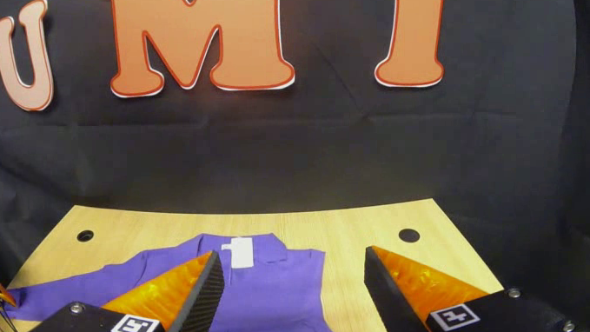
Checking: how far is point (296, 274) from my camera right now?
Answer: Depth: 53.8 centimetres.
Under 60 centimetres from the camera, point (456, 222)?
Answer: No.
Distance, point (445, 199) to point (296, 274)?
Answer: They're about 52.6 centimetres apart.
